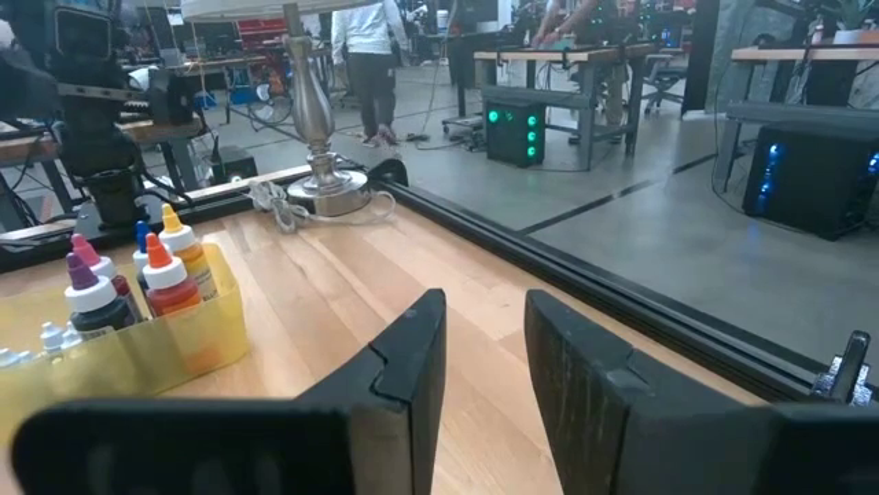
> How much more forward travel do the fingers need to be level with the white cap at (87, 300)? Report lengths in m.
0.181
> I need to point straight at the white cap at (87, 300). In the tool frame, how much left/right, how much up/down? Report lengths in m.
0.258 to the left; 0.089 down
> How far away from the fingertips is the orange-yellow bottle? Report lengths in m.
0.326
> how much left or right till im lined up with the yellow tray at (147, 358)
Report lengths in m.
0.228 to the left
